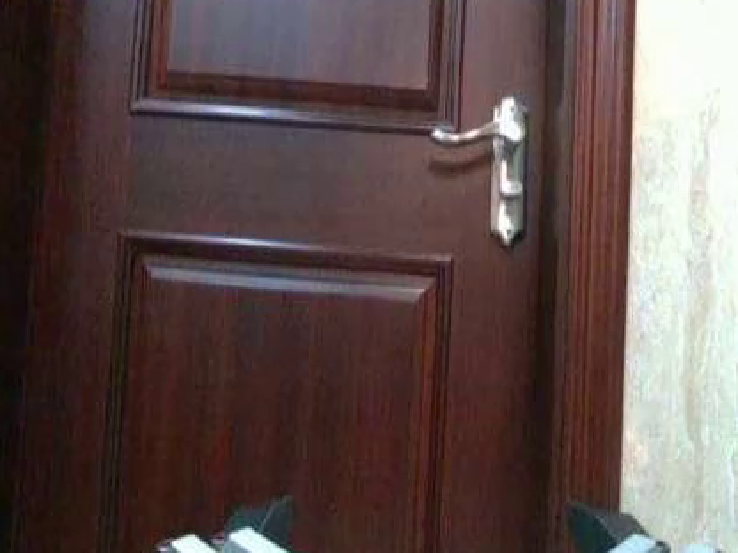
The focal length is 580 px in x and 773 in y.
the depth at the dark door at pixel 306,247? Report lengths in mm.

760 millimeters or so.

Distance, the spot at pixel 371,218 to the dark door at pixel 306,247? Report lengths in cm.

About 8.9 centimeters apart.

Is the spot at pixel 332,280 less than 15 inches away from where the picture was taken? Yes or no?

No.

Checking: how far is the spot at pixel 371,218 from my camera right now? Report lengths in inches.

Approximately 29.9 inches.

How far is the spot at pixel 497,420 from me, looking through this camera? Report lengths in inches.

Somewhere near 28.5 inches.

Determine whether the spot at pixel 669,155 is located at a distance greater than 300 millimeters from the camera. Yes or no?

Yes.

